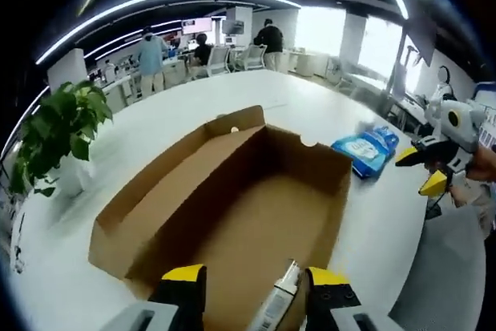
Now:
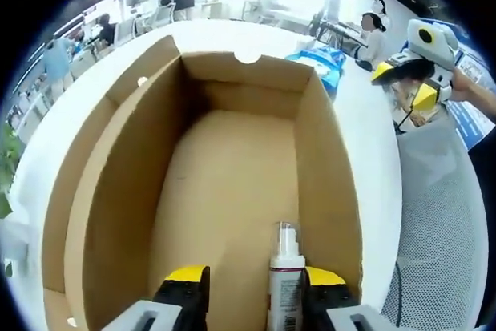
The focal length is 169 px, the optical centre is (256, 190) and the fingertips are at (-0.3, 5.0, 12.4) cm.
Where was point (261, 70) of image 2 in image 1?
[315, 153]
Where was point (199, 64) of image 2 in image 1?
[276, 136]
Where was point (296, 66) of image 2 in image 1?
[341, 156]
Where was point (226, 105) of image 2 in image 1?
[289, 170]
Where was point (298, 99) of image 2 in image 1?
[339, 181]
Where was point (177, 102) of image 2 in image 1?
[256, 157]
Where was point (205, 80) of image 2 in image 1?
[278, 147]
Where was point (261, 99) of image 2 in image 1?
[313, 174]
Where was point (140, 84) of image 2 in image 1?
[232, 132]
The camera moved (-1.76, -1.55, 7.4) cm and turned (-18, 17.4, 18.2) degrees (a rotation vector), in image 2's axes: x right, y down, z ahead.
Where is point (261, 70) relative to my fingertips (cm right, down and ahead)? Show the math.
Same point in image 1: (315, 153)
Lens distortion: too large to triangulate
Depth by eye ~ 15.2 cm
Right of the camera ~ 0.6 cm
Down from the camera ~ -13.3 cm
Offset = (right, down, depth) - fingertips = (0.6, -13.3, 15.2) - (-0.3, 5.0, 12.4) = (0.9, -18.3, 2.8) cm
Is that point where the fingertips would close? no
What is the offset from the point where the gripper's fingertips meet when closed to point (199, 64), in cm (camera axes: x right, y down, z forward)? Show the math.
Same point in image 1: (276, 136)
Lens distortion: too large to triangulate
Depth by eye ~ 14.1 cm
Right of the camera ~ -6.3 cm
Down from the camera ~ -14.0 cm
Offset = (right, down, depth) - fingertips = (-6.3, -14.0, 14.1) - (-0.3, 5.0, 12.4) = (-6.0, -19.0, 1.7) cm
Is that point where the fingertips would close? no
